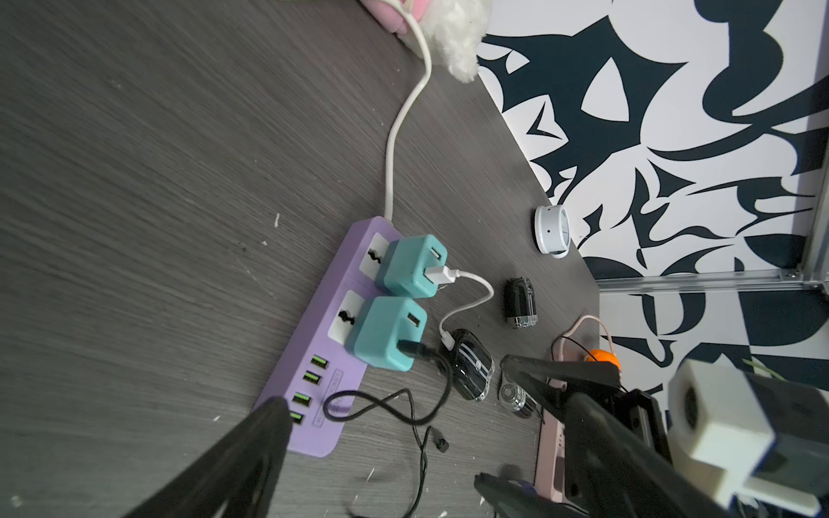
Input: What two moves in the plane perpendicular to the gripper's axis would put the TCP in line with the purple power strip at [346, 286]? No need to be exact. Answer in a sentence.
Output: To center the purple power strip at [346, 286] on the tool axis, the gripper moves 0.05 m left and 0.03 m down.
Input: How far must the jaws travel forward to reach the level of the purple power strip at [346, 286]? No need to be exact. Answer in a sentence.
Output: In the gripper's forward direction, the gap from the tips to the purple power strip at [346, 286] measures 0.11 m.
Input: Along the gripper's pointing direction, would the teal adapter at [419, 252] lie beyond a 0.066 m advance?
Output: Yes
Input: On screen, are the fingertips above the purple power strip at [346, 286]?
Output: No.
